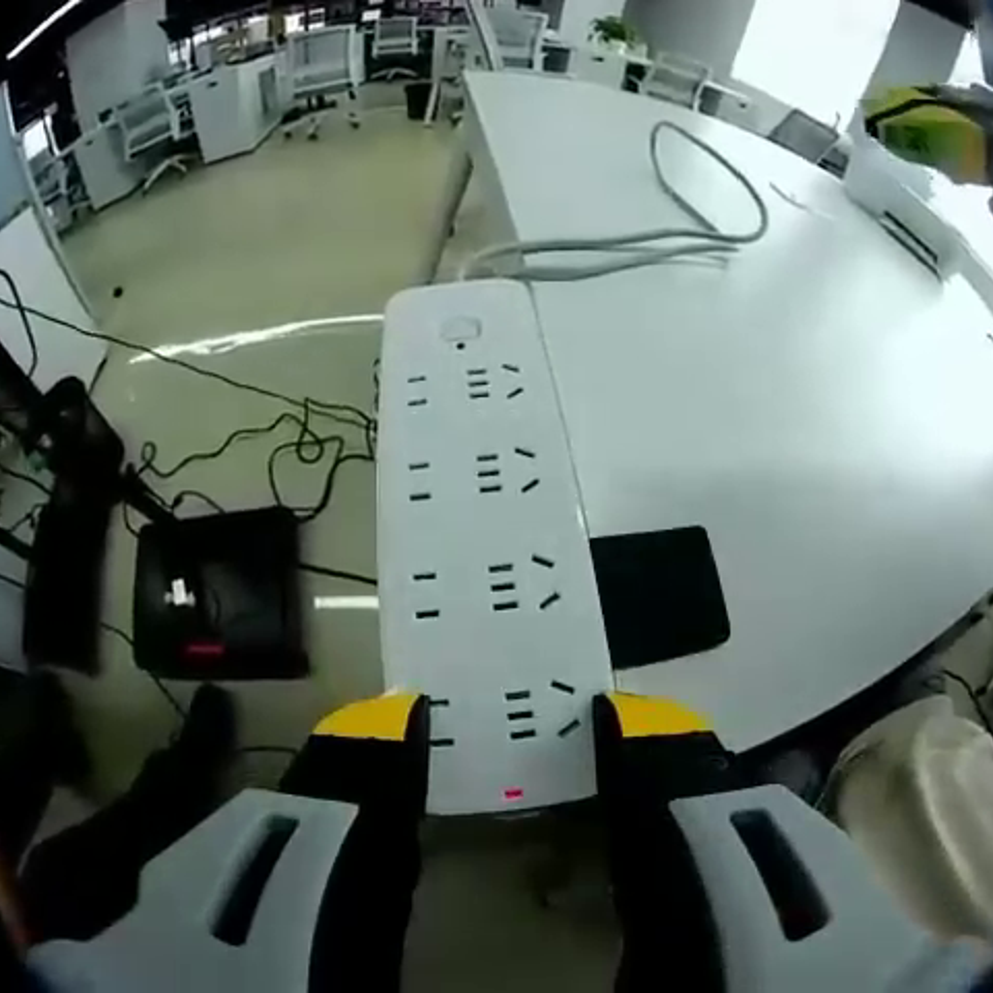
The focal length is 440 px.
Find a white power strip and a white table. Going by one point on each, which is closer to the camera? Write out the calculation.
White power strip: at (485, 549), depth ~ 14.5 cm
White table: at (807, 435), depth ~ 20.6 cm
Depths: 14.5 < 20.6
Answer: white power strip
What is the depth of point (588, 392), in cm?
19.5
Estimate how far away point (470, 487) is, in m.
0.155
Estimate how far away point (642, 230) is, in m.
0.280
